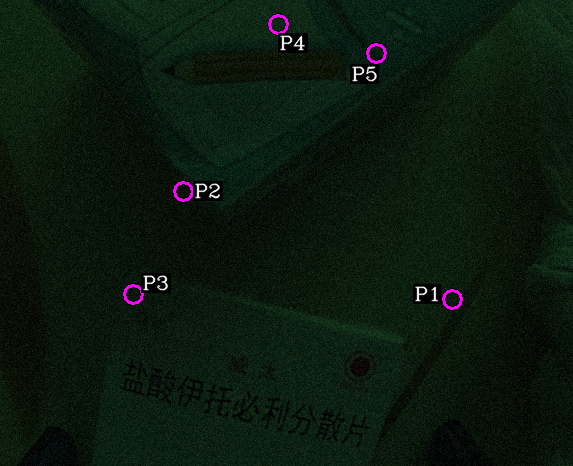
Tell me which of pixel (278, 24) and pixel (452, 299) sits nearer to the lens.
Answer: pixel (278, 24)
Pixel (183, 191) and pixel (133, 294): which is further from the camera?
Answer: pixel (183, 191)
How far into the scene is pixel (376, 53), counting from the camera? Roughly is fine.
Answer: roughly 3 inches
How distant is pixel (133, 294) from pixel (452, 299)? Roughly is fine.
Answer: roughly 3 inches
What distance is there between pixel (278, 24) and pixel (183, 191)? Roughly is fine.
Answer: roughly 2 inches
